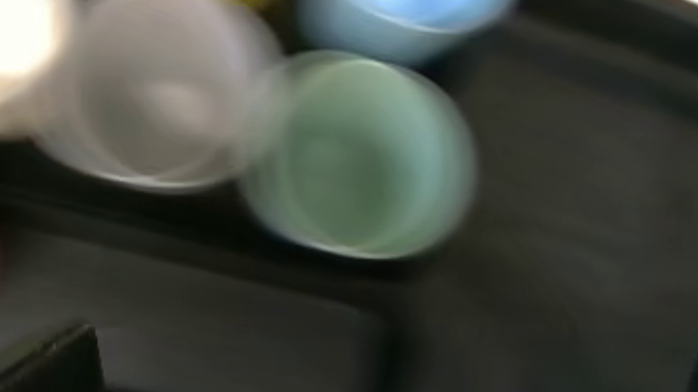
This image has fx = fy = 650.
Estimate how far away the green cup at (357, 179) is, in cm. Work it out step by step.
True span ≈ 7.4 cm
Edge pixels: (338, 254), (387, 67)
Apparent span = sqrt((387 - 338)^2 + (254 - 67)^2) = 193 px
Distance from the camera = focal length * true span / apparent span = 650 * 7.4 / 193 = 24.9 cm
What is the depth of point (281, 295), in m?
0.306
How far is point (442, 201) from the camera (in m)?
0.245
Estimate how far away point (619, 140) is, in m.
0.382
